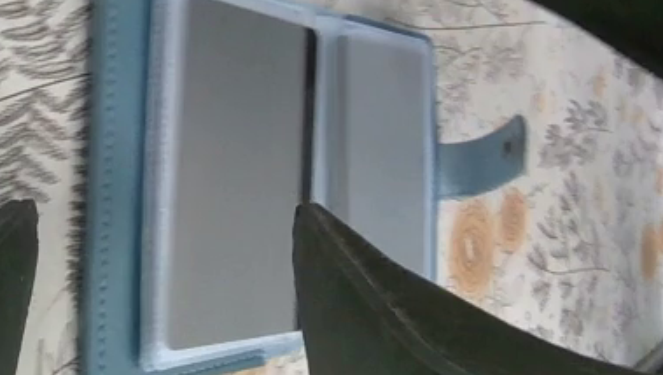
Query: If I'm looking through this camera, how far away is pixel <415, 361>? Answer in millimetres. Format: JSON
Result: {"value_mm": 80}
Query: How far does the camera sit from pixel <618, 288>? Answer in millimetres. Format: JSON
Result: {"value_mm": 493}
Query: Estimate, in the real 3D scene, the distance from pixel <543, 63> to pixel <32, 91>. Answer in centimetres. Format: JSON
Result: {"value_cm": 29.2}
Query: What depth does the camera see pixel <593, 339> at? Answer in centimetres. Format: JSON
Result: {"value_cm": 45.9}
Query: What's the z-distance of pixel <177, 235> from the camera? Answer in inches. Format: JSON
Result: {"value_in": 7.0}
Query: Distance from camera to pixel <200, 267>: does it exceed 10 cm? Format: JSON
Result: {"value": true}
